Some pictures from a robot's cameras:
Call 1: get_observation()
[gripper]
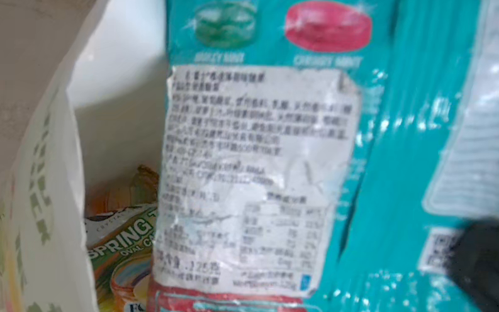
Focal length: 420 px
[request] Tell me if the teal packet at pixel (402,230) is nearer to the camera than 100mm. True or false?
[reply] False.
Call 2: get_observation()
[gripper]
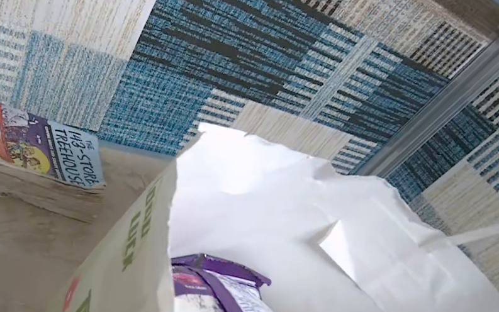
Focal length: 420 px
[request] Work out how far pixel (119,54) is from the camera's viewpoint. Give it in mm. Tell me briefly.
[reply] The distance from the camera to pixel (119,54) is 535mm.
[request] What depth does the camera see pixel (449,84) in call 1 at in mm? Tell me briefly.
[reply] From where the picture was taken, pixel (449,84) in call 1 is about 107mm away.
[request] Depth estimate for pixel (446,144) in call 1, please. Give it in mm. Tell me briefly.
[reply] The distance from the camera to pixel (446,144) in call 1 is 112mm.
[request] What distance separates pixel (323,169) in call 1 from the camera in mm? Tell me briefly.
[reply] Pixel (323,169) in call 1 lies at roughly 110mm from the camera.
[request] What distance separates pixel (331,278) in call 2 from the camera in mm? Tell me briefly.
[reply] Pixel (331,278) in call 2 has a depth from the camera of 274mm.
